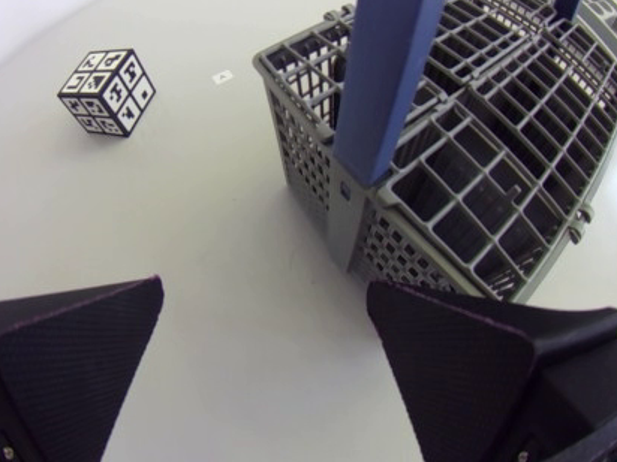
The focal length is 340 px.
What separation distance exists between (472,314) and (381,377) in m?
0.152

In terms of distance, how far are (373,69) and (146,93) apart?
28.1cm

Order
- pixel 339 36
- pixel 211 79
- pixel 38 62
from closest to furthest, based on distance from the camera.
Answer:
pixel 339 36, pixel 211 79, pixel 38 62

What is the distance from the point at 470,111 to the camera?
0.132 metres

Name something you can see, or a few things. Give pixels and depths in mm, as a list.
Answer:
- basket [476,154]: 125 mm

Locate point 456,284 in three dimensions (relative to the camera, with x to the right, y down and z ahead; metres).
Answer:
(0.047, 0.018, 0.101)

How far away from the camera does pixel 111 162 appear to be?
265 millimetres

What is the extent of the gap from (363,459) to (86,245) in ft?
0.853

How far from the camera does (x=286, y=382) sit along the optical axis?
7.79 inches

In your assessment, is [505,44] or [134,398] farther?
[134,398]

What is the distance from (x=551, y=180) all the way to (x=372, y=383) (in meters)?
0.153

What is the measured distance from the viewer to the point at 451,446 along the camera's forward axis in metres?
0.065

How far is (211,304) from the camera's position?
217 millimetres

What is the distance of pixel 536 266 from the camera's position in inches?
3.81

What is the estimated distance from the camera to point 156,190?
0.251 metres

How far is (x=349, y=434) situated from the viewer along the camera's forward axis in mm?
184

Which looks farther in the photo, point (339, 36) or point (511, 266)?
point (339, 36)

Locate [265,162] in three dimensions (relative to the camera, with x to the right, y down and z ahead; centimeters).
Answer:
(-3.3, -5.3, 25.7)
